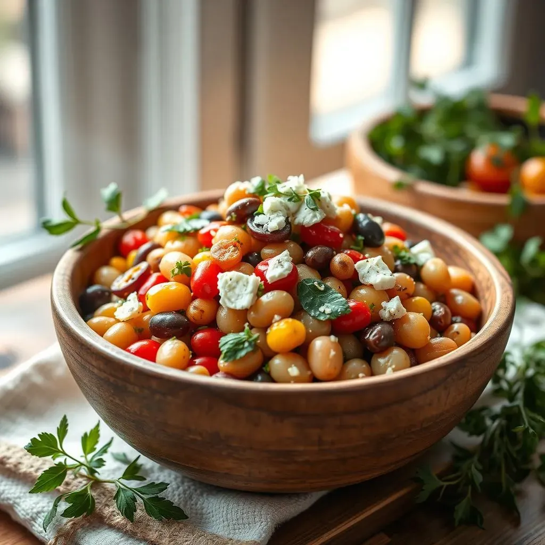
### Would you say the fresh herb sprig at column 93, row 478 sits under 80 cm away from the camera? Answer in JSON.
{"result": true}

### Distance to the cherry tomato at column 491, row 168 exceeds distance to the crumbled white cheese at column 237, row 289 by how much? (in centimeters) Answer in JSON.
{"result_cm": 30.7}

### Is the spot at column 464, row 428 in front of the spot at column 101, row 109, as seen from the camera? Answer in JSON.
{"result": true}

